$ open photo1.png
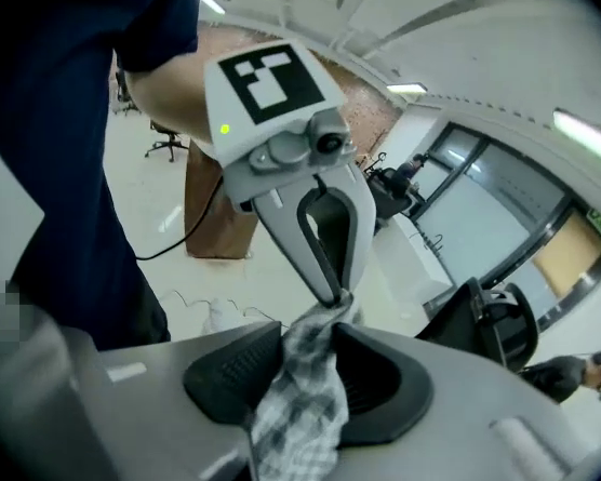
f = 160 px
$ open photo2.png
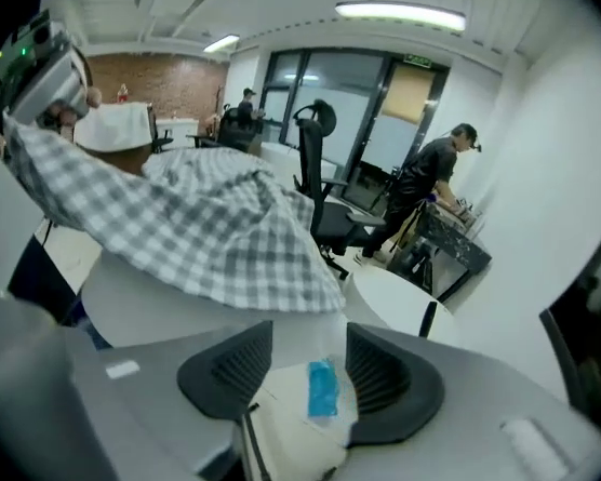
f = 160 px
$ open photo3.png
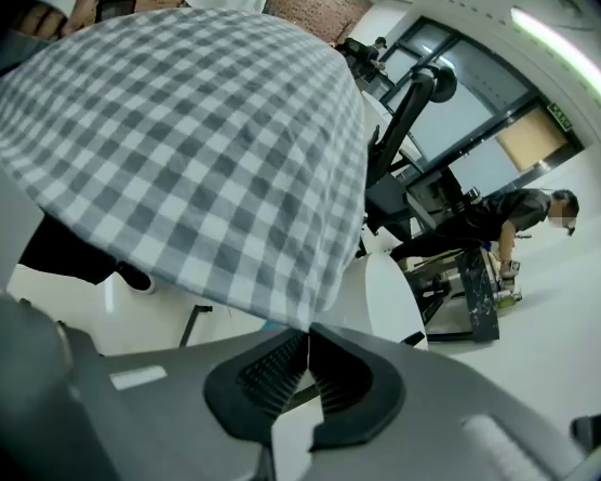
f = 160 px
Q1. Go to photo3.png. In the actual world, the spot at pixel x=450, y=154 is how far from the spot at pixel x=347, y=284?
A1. Approx. 2.56 meters

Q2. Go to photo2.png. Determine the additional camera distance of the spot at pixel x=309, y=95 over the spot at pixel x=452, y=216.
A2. Approx. 1.43 meters

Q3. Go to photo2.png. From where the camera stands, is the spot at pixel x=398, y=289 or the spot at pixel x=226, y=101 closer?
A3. The spot at pixel x=398, y=289

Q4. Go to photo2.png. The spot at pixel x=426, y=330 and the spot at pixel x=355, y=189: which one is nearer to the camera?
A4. The spot at pixel x=426, y=330

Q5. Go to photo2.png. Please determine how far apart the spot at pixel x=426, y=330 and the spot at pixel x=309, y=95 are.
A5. Approx. 3.67 meters

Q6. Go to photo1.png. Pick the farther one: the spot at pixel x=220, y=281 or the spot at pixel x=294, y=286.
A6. The spot at pixel x=294, y=286

